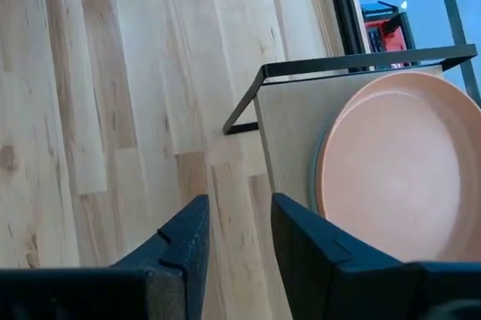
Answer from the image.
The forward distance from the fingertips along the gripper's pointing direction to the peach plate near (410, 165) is 15 cm.
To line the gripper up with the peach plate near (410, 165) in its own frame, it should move 17 cm to the right and 4 cm down.
